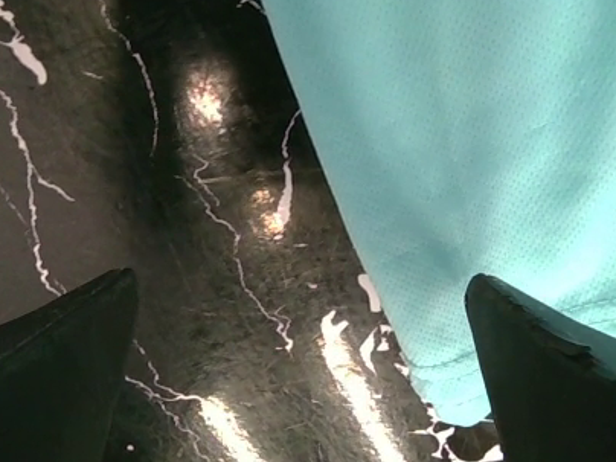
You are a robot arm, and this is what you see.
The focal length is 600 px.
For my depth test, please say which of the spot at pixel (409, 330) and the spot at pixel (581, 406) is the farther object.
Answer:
spot at pixel (409, 330)
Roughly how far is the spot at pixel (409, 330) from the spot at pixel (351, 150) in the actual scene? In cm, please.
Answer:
5.4
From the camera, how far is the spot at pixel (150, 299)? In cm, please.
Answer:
17.4
